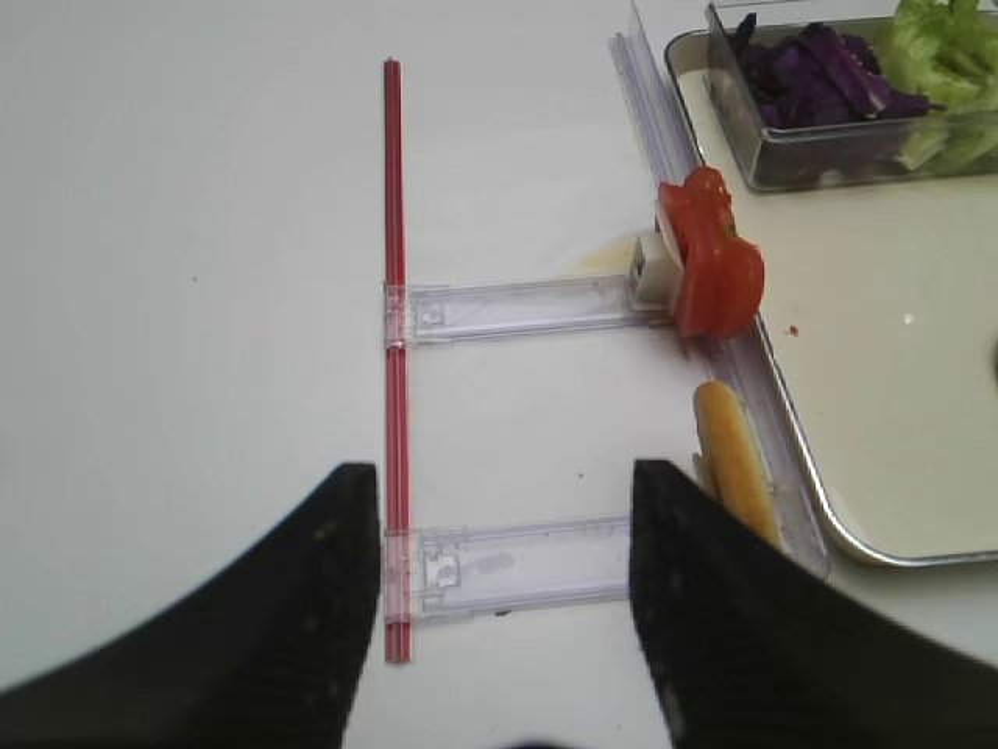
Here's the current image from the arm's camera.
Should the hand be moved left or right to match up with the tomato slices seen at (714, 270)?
right
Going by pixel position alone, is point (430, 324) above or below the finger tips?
above
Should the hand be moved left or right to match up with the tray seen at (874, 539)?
right
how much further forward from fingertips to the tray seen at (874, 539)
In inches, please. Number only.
7.1
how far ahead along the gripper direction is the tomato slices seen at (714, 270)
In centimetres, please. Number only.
24.0
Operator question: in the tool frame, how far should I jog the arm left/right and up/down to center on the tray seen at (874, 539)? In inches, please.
right: 6.5 and down: 5.4
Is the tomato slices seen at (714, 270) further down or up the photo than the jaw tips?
up
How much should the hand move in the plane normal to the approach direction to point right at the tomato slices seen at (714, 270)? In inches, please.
right: 4.0 and down: 1.2
